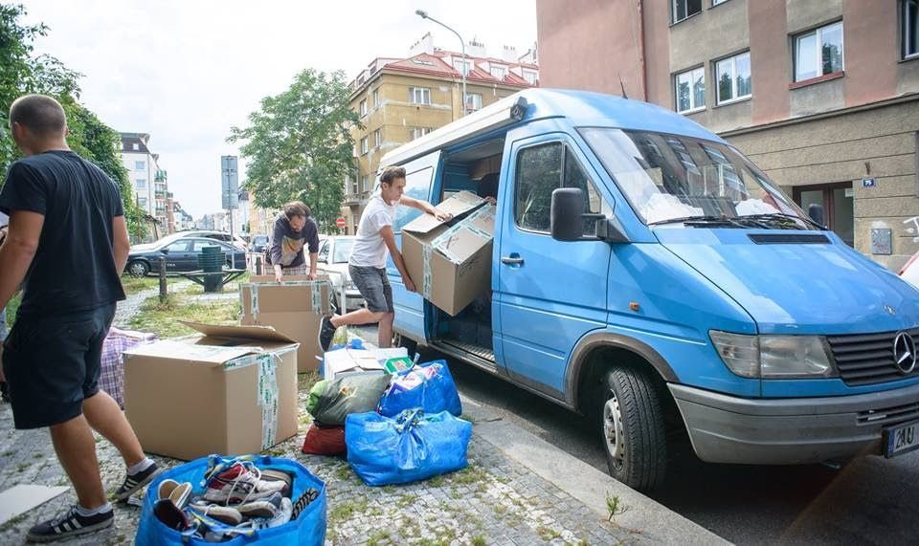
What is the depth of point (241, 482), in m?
2.490
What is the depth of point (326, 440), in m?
3.689
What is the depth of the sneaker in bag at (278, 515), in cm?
227.9
